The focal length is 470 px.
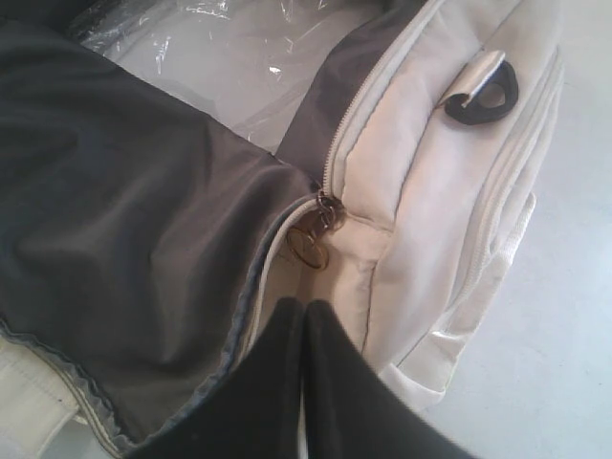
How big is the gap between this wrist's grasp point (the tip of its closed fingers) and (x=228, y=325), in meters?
0.179

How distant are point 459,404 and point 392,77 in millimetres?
247

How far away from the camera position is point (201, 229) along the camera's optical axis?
304mm

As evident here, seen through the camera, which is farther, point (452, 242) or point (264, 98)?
point (264, 98)

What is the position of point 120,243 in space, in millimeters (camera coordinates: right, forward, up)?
(-124, 319, -23)

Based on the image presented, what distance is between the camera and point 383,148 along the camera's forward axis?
221mm

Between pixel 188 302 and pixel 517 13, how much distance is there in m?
0.255

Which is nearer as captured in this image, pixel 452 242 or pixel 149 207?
pixel 452 242

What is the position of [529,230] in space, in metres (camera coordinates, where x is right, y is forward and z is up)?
(0.188, 0.397, -0.018)

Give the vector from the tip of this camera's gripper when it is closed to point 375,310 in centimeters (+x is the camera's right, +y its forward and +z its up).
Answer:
(3.4, 10.2, -1.6)

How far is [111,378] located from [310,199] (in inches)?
8.00

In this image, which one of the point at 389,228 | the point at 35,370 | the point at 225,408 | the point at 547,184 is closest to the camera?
the point at 225,408

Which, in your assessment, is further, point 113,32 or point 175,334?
point 113,32

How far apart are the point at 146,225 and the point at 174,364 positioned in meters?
0.094

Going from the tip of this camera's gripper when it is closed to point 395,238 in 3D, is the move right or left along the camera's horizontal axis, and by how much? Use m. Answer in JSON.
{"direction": "right", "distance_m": 0.040}

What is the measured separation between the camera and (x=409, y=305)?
0.216 meters

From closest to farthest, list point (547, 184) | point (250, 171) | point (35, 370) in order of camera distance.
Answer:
point (250, 171) < point (35, 370) < point (547, 184)

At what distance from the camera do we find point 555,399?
350 mm

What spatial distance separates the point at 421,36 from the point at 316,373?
0.693 feet

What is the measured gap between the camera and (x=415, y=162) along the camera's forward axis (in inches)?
8.81

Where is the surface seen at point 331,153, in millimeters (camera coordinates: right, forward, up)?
(13, 223, 27)

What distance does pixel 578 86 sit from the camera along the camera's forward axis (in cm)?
44.8

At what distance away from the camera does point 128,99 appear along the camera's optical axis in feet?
1.123

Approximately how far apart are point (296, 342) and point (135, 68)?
0.365m

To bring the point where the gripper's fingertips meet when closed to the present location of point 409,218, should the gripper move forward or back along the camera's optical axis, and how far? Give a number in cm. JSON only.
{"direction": "forward", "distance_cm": 8.7}

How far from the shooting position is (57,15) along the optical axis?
38.8cm

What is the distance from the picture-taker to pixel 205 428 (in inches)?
2.53
